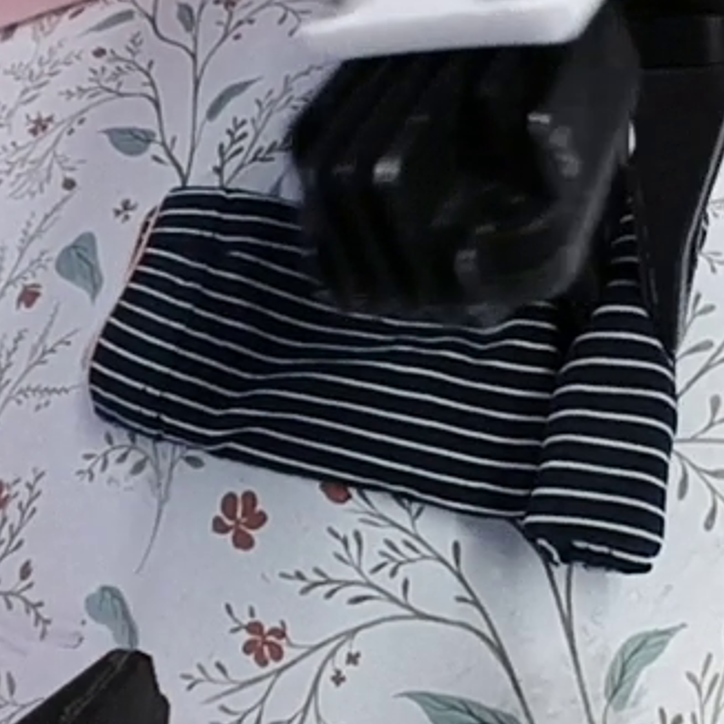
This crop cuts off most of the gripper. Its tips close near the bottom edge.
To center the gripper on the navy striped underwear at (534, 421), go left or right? right
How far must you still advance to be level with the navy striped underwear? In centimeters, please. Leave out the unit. 10.2
